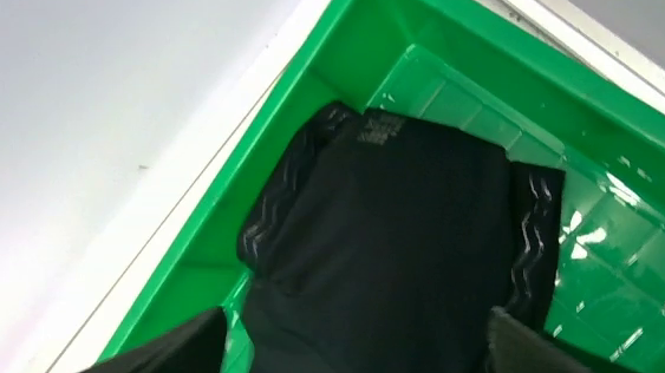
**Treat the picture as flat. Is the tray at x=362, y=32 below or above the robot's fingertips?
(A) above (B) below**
(A) above

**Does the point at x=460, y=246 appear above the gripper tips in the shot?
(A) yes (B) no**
(A) yes

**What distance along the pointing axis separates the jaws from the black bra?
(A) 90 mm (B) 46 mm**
(B) 46 mm

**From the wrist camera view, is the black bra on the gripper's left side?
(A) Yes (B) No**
(B) No

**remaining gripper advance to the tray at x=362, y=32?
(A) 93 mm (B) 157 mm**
(B) 157 mm

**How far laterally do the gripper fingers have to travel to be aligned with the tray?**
right: 3 mm

